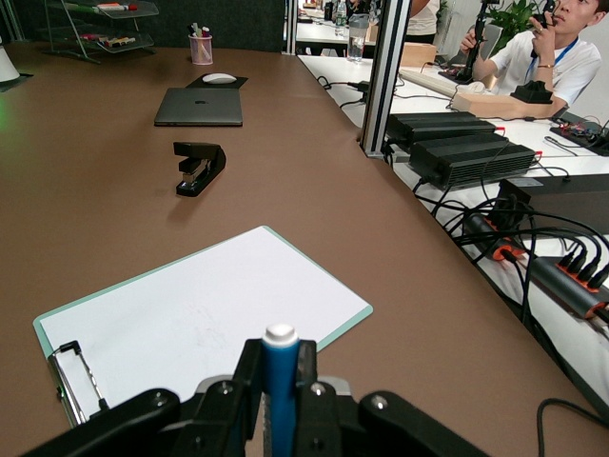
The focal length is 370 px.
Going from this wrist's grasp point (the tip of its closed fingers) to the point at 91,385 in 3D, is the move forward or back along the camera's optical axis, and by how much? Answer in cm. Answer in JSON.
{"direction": "forward", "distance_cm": 16.8}

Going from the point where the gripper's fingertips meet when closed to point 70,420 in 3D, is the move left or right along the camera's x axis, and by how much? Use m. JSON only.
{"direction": "left", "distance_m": 0.189}

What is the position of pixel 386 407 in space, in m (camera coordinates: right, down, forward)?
(0.023, 0.052, 0.107)

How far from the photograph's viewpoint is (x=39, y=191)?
60.6 centimetres

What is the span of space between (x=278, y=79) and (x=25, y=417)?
1.274 metres

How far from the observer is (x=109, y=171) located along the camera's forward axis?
68.0cm

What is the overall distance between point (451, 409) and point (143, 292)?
35.6cm

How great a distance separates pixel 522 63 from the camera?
147.1cm

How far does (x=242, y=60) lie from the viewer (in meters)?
1.603

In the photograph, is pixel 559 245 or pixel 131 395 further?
pixel 559 245

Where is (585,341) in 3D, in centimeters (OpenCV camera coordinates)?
(33.3, 13.3, 43.6)

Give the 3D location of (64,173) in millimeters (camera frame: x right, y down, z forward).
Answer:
(-439, -102, 661)

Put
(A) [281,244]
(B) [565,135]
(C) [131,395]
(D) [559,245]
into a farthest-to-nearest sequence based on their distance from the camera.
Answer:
1. (B) [565,135]
2. (D) [559,245]
3. (A) [281,244]
4. (C) [131,395]

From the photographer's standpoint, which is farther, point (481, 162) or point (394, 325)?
point (481, 162)

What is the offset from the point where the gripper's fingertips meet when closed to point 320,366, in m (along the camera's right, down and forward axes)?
(0.025, 0.078, 0.209)

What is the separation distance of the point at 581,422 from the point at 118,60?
1.716 meters

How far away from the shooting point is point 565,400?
356 mm

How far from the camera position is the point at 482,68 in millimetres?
1606

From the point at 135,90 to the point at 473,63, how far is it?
4.611 ft

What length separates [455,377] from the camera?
0.373 metres

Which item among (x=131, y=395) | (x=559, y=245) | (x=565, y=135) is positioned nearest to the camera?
(x=131, y=395)

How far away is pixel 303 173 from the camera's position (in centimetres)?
73.2

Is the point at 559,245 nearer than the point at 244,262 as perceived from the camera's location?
No

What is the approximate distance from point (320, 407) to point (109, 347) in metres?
0.335

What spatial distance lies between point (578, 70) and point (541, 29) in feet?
0.623

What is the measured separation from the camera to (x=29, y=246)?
0.491 m

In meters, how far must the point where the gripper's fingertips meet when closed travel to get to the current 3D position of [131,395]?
0.239
